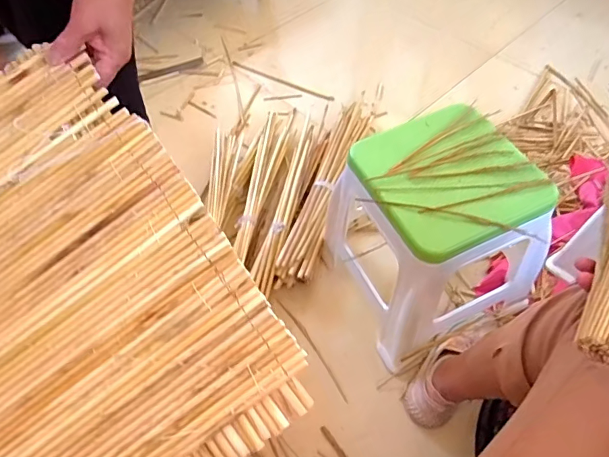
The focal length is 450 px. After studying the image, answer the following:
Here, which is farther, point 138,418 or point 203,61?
point 203,61

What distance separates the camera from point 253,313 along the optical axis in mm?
424

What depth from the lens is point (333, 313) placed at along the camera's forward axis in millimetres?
923

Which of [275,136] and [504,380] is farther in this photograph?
[275,136]

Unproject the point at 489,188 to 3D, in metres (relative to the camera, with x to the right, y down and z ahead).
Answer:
(0.269, -0.058, 0.654)

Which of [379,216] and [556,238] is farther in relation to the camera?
[556,238]

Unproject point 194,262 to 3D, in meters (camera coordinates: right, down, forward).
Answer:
(-0.106, 0.033, 0.440)

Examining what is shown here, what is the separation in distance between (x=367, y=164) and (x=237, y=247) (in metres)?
0.384

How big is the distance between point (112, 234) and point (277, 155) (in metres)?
0.702

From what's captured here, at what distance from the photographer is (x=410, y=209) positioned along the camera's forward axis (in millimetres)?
641

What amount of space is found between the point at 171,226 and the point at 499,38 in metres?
1.596

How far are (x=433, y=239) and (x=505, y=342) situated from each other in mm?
156

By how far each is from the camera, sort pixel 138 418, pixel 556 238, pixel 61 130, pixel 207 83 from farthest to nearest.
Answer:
1. pixel 207 83
2. pixel 556 238
3. pixel 61 130
4. pixel 138 418

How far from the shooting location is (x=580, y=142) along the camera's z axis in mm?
1085

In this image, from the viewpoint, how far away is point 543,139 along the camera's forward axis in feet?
3.684

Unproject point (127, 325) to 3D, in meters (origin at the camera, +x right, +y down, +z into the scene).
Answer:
(-0.170, 0.093, 0.441)

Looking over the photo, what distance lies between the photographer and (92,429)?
43.0cm

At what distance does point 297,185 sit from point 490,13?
1109 millimetres

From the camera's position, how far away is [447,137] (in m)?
0.710

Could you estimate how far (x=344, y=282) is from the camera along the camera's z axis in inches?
37.43

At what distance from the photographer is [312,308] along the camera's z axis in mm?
938

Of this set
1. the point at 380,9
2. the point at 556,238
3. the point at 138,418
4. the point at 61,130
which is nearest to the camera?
the point at 138,418

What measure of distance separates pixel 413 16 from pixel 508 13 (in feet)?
1.345
